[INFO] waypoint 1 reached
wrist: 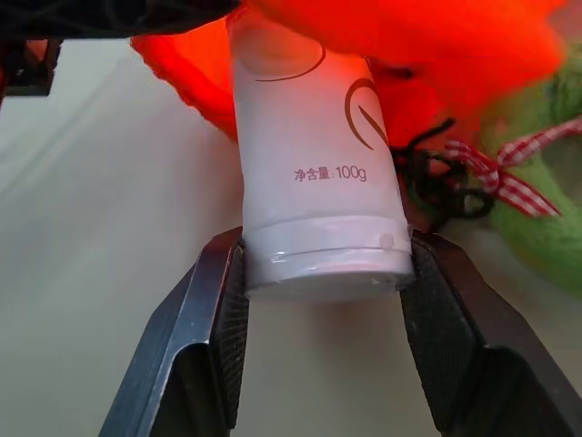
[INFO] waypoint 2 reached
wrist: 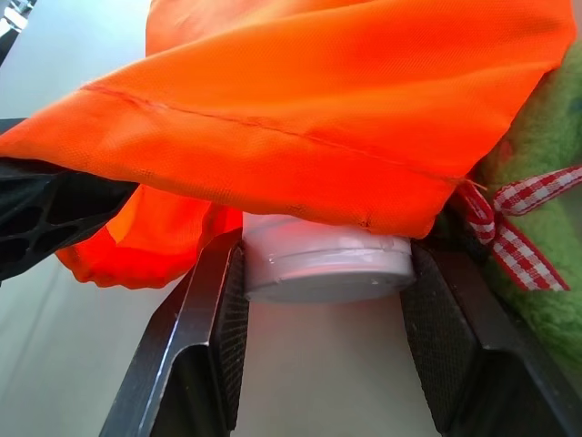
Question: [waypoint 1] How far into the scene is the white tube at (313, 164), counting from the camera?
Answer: Estimated at 8.3 centimeters.

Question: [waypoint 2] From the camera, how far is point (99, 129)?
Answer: Estimated at 6.6 centimeters.

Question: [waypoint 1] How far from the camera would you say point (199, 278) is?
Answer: Somewhere near 7.1 centimeters.

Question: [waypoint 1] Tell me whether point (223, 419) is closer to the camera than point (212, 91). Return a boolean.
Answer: true

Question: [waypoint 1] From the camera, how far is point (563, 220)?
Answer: 8.5 centimeters.

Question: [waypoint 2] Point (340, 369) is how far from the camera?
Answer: Maybe 8.6 centimeters.

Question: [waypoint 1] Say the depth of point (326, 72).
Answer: 9.2 centimeters from the camera.

